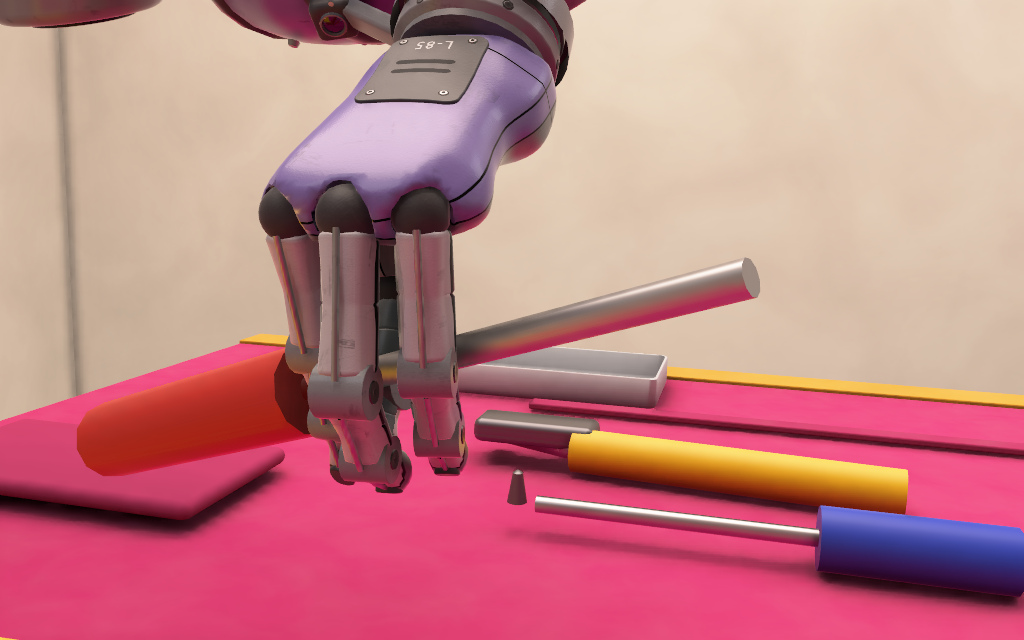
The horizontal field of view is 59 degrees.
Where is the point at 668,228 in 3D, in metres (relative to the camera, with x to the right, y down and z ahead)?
(0.360, -0.211, 2.096)

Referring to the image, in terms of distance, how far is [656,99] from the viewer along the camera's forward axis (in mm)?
2060

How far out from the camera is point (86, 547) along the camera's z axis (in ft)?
1.660

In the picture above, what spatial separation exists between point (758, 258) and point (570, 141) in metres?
0.508

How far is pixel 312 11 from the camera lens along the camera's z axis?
14.83 inches

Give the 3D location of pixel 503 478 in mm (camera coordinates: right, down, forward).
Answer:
(-6, 111, 640)

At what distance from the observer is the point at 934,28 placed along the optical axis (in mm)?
1898

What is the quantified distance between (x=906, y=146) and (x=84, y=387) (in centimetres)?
221.4

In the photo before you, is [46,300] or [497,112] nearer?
[497,112]

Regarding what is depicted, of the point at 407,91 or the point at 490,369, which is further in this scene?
the point at 490,369

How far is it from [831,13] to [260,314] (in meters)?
1.554

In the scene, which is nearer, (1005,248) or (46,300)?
(1005,248)

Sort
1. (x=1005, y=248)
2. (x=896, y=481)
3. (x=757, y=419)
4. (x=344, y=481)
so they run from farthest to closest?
(x=1005, y=248), (x=757, y=419), (x=896, y=481), (x=344, y=481)

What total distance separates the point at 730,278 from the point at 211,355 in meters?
0.894

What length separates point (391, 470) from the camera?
271 millimetres

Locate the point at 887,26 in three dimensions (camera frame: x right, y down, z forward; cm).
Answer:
(79.1, -61.8, 191.9)

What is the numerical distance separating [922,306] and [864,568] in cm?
166.6

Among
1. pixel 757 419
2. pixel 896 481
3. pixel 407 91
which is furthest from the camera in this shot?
pixel 757 419

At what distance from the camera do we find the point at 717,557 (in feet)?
1.699

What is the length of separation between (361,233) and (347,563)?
0.973ft

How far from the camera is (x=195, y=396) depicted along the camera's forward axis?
1.068 feet

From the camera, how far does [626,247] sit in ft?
6.979

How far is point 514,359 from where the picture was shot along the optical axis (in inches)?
38.67
